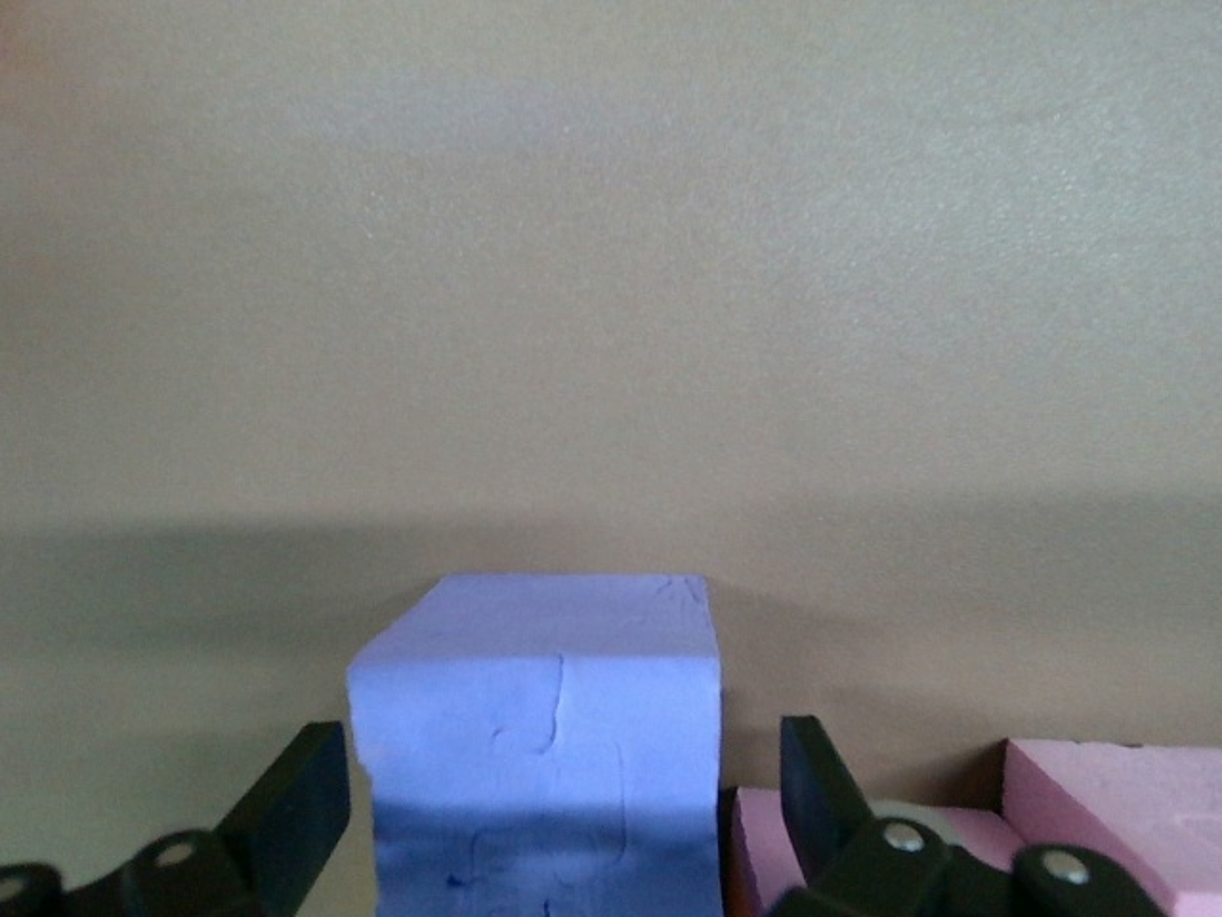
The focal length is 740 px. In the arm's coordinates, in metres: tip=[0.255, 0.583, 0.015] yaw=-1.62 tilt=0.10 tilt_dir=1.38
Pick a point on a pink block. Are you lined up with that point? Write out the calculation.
Pink block: at (1142, 807)
Where the gripper would land: (566, 730)
Offset right in the picture ≈ 0.118 m
Offset up in the picture ≈ -0.008 m
Picture right, in the arm's axes = (cos(yaw), sin(yaw)) = (cos(-1.62), sin(-1.62)) = (-0.049, -0.999)
Picture up, in the arm's axes = (-sin(yaw), cos(yaw)) = (0.999, -0.049)
Move = offset right × picture right + offset up × picture up = 0.118 × (-0.049, -0.999) + (-0.008) × (0.999, -0.049) = (-0.014, -0.117) m
New position = tip + move = (0.255, 0.583) + (-0.014, -0.117) = (0.241, 0.466) m
Distance to move = √((-0.014)² + (-0.117)²) = 0.118 m
Lined up (within 0.02 m)? 0.118 ≥ 0.02, so no
